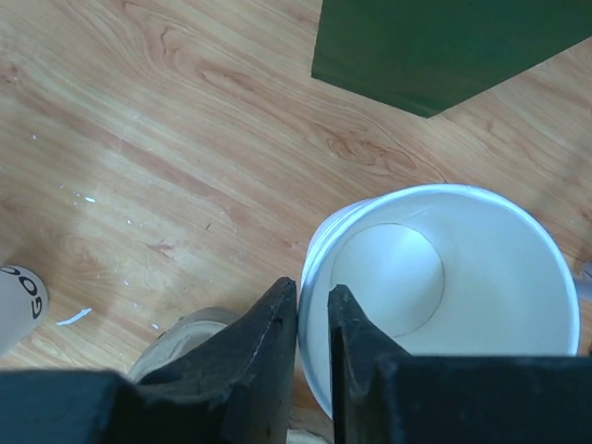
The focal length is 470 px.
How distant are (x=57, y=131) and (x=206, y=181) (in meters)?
0.134

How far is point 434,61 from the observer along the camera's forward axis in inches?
10.29

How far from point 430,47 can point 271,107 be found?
0.195m

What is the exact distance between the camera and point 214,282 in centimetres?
42.5

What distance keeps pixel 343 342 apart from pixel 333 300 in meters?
0.029

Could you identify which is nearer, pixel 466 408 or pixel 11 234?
pixel 466 408

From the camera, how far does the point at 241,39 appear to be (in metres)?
0.412

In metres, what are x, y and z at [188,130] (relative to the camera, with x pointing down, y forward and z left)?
(-0.080, 0.417, 0.093)

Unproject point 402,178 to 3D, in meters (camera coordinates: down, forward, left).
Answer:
(-0.040, 0.417, -0.097)

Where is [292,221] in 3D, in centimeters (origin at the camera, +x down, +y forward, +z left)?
(0.0, 42.1, 0.2)

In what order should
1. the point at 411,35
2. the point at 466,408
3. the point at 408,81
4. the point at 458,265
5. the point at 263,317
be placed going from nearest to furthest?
the point at 466,408 → the point at 263,317 → the point at 458,265 → the point at 411,35 → the point at 408,81

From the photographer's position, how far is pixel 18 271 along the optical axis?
0.412m

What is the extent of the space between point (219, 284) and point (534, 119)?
1.064 ft

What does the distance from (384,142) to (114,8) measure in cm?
26.0

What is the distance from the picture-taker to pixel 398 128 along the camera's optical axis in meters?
0.414

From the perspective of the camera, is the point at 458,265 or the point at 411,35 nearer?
the point at 458,265

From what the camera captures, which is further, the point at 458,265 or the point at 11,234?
the point at 11,234

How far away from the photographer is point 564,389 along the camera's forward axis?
0.032 m

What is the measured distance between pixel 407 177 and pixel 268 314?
0.332 m

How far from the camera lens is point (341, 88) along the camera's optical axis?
0.413 meters

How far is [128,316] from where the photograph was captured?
1.406 ft

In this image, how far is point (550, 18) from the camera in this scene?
0.170 metres

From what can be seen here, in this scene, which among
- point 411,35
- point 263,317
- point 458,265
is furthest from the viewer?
point 411,35
